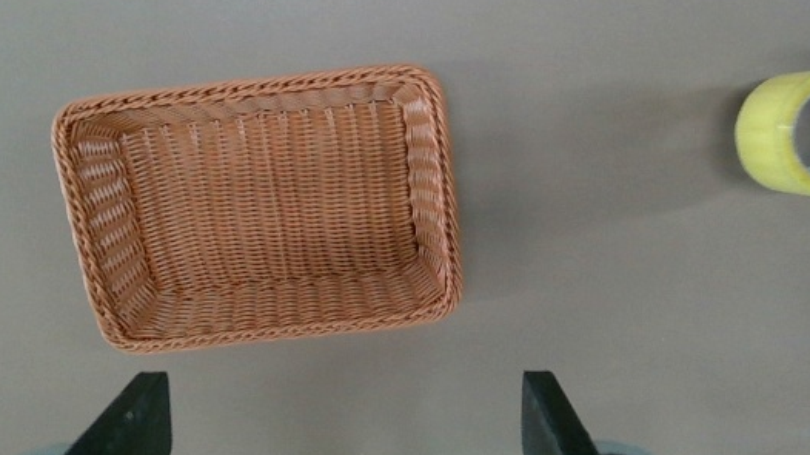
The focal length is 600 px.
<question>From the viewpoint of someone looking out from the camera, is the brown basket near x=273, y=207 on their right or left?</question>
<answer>left</answer>
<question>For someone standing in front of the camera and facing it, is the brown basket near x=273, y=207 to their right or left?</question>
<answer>right</answer>
